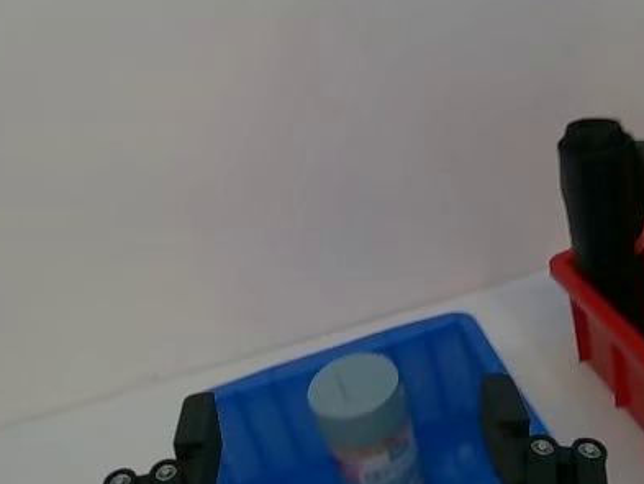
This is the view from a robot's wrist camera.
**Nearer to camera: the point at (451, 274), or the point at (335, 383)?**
For the point at (451, 274) versus the point at (335, 383), closer to the camera is the point at (335, 383).

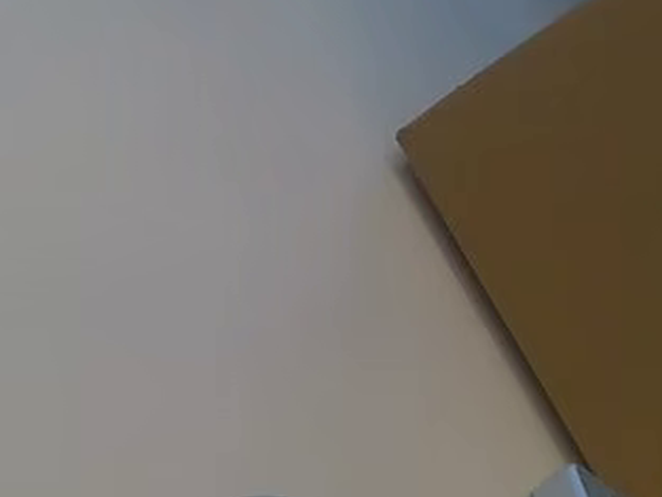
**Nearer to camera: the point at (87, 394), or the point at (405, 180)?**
For the point at (87, 394) versus the point at (405, 180), closer to the camera is the point at (87, 394).

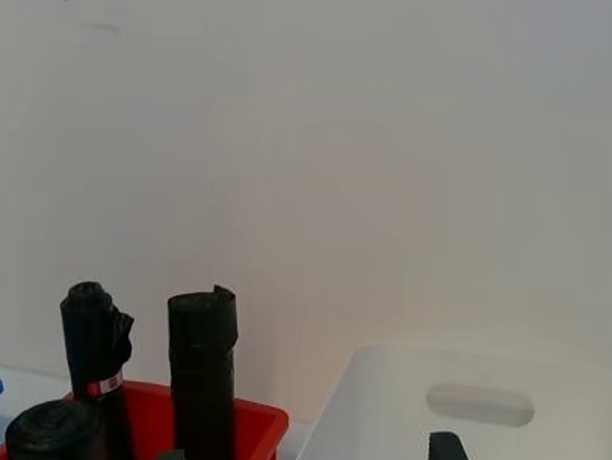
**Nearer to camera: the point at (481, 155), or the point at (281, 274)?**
For the point at (481, 155) versus the point at (281, 274), closer to the camera is the point at (481, 155).

